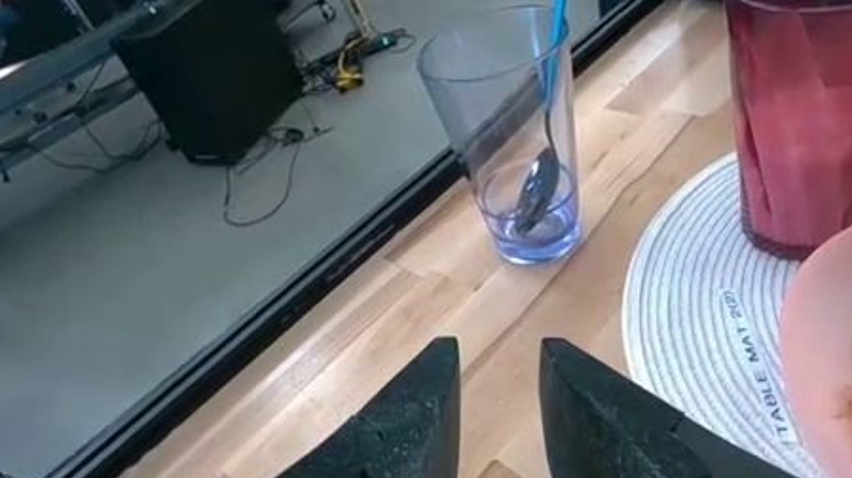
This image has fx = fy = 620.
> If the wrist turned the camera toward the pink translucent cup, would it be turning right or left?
Right
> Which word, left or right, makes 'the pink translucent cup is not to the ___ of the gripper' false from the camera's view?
Right
